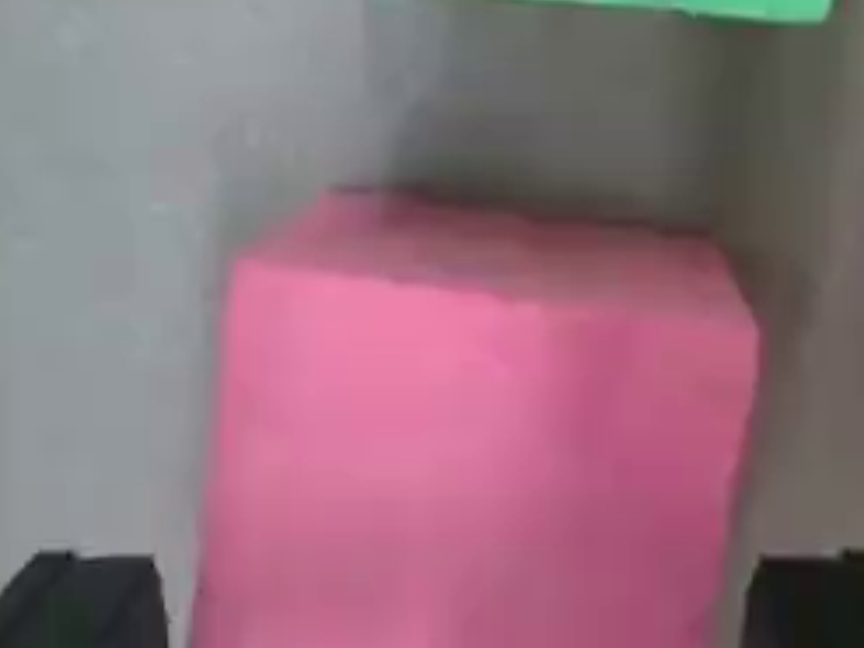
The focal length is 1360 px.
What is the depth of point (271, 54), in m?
0.203
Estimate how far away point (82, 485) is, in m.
0.211
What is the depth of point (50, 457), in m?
0.211
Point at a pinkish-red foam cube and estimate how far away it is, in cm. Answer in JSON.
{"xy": [484, 411], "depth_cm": 14.9}
